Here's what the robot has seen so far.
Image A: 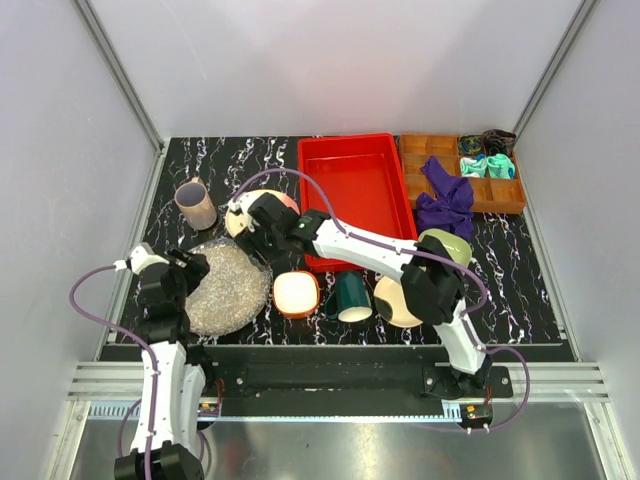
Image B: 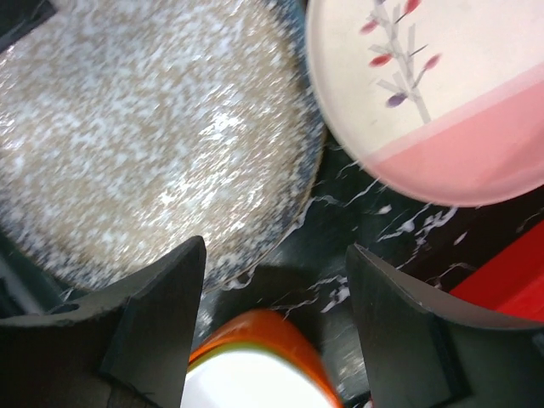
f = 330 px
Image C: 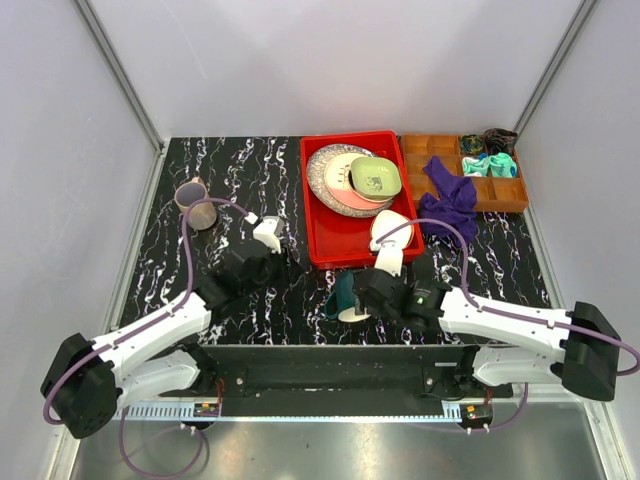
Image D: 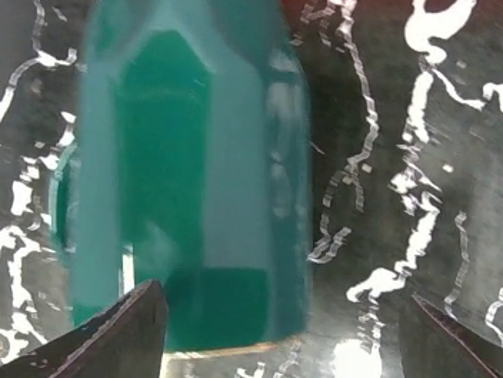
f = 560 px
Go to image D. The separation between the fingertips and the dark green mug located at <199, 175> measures 0.043 m.
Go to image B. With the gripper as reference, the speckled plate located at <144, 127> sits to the left.
